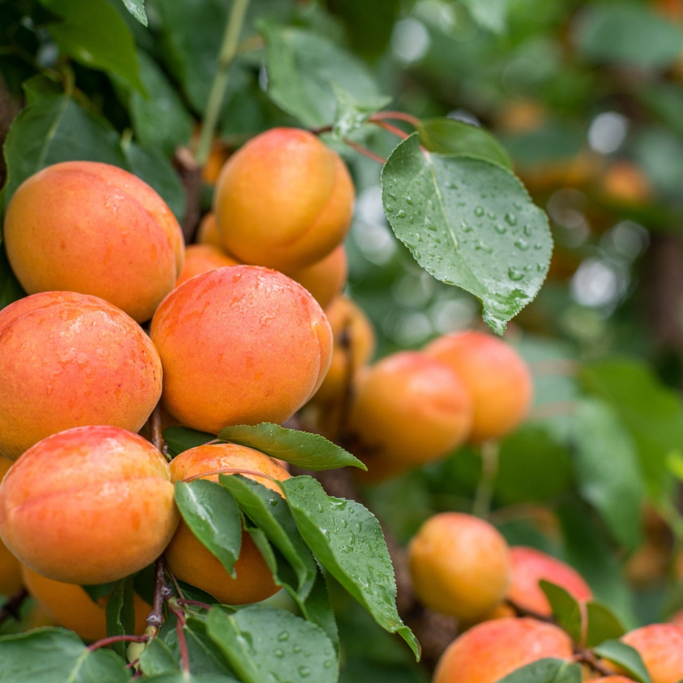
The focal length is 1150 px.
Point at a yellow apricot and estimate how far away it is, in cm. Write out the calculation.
Pixel: (197, 554)
Edge pixels: (222, 443), (224, 603)
Size in the image = √((224 − 222)² + (603 − 443)²) = 160 px
True size ≈ 4.2 cm
Distance from the camera = focal length × true size / size in the image = 1150 × 4.2 / 160 = 30.2 cm
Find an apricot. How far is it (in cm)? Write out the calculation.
Pixel: (239, 348)
Edge pixels: (163, 368), (328, 324)
Size in the image = √((328 − 163)² + (368 − 324)²) = 171 px
True size ≈ 4.8 cm
Distance from the camera = focal length × true size / size in the image = 1150 × 4.8 / 171 = 32.3 cm
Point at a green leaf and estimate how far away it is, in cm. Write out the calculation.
Pixel: (468, 226)
Edge pixels: (391, 153), (538, 292)
Size in the image = √((538 − 391)² + (292 − 153)²) = 202 px
True size ≈ 6.1 cm
Distance from the camera = focal length × true size / size in the image = 1150 × 6.1 / 202 = 34.7 cm
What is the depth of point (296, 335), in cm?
32.1
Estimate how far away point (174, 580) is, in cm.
30.7
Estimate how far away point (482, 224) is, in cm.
35.4
